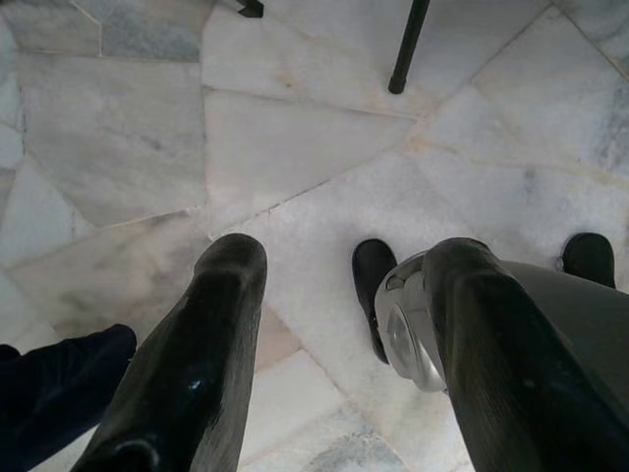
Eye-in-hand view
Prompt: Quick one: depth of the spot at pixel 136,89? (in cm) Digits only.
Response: 64.2

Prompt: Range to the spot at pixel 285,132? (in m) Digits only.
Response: 0.625

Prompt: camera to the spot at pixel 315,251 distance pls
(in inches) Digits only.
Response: 24.6

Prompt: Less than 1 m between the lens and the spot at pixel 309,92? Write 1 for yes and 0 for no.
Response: 1

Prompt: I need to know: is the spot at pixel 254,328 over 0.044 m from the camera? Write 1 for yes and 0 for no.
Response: 1

